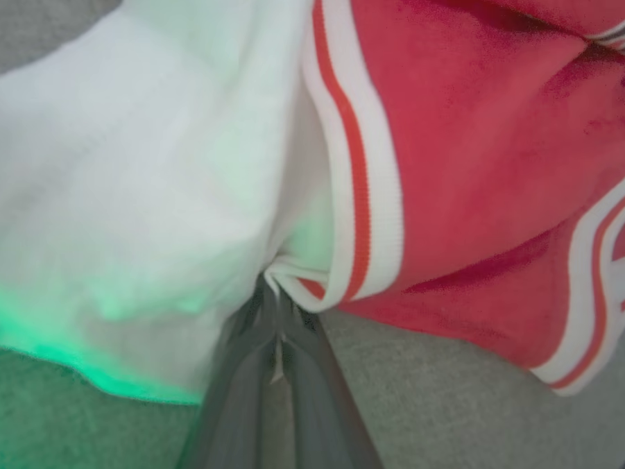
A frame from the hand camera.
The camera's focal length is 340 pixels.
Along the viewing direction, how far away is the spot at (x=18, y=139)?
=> about 6.9 cm
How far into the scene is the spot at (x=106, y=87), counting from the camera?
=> about 7.5 cm
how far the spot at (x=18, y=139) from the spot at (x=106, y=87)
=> about 2.3 cm
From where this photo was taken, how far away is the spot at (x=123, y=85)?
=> about 7.7 cm
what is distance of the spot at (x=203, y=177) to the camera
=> about 7.7 cm
